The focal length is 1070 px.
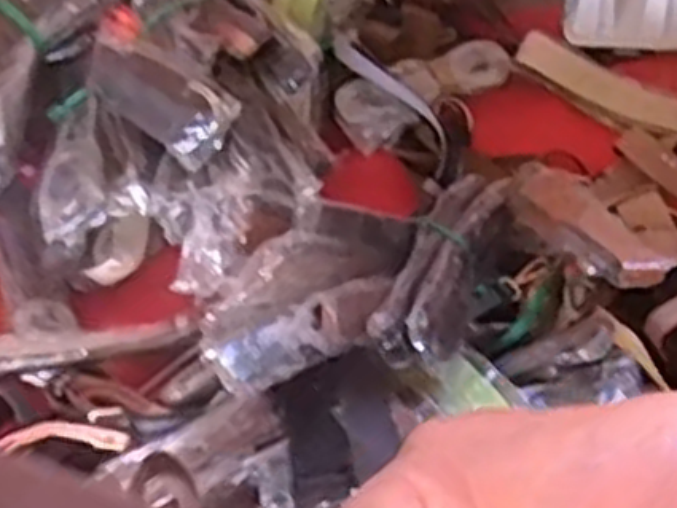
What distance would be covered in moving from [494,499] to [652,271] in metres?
0.43

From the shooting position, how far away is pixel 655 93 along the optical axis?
100.8 cm

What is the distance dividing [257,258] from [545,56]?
460mm

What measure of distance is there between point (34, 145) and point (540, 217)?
19.71 inches

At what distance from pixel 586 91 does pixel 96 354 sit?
506 mm

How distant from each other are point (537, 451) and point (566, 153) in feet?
2.64

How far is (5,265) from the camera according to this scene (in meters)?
0.97

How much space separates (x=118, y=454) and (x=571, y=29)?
0.58m

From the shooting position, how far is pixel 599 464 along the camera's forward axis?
0.24 metres

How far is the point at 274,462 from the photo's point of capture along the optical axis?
72.8 cm

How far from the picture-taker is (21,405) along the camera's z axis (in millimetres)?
875

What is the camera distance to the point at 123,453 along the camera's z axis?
778 millimetres

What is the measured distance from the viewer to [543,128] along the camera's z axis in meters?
1.03

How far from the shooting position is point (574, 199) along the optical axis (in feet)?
2.64

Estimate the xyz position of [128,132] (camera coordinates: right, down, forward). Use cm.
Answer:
(-16.7, -9.9, 94.2)

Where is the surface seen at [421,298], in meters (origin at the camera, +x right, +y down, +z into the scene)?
(0.057, 0.030, 0.719)

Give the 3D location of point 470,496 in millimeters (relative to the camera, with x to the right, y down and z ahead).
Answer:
(31, 57, 249)

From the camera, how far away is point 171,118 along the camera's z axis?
2.928ft
